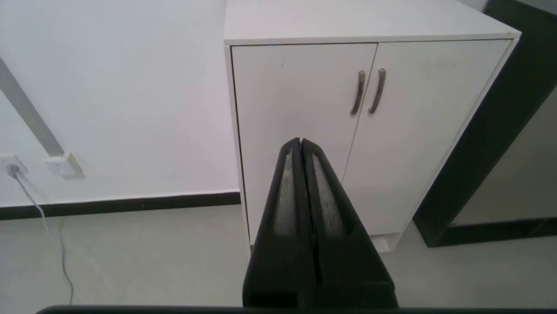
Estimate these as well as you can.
- The spot at pixel (457,276) farther than the spot at pixel (232,63) by in inches? Digits only.
= 22.5
- how far away is the spot at pixel (50,80) from the spot at pixel (232,63)
[inches] Digits only.
= 24.6
- The spot at pixel (212,118) closer than 24 inches to the lens?
= No
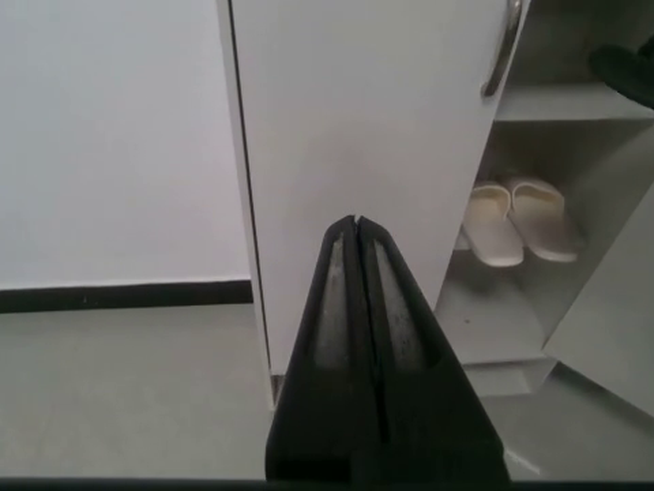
- The spot at pixel (187,424) farther than the spot at pixel (551,60) by in inches? Digits only.
= 6.1
- how far away is the spot at pixel (615,145) from the spot at pixel (551,60)
[inches] Digits only.
= 6.6
- The spot at pixel (615,145) closer than 50 inches to the lens?
= Yes
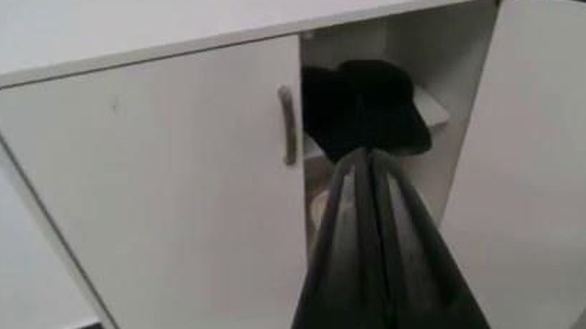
- The spot at pixel (7,269) farther than the spot at pixel (421,110) by in inches? Digits only.
= 6.9
- how far away is the spot at pixel (230,67) from the spot at pixel (7,269)
[inches] Digits only.
= 27.0
- The spot at pixel (13,53) closer than 6 inches to the lens?
= No
